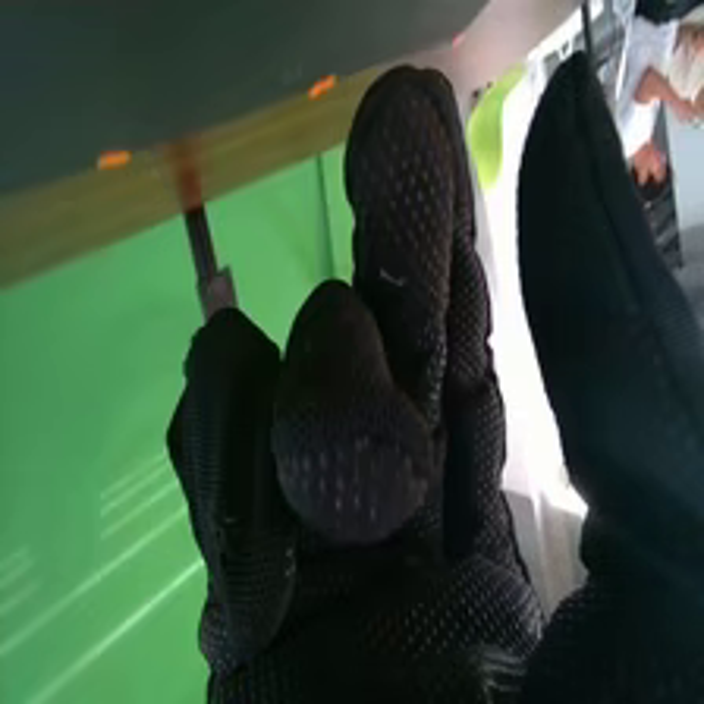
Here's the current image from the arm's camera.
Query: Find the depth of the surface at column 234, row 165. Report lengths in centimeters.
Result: 32.3 cm
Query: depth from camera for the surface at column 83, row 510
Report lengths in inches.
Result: 39.1 in
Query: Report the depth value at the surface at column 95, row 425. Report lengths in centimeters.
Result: 100.5 cm
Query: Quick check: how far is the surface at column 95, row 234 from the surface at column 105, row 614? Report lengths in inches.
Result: 39.8 in
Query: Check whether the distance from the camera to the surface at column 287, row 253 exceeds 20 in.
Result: yes
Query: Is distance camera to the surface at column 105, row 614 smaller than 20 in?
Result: no
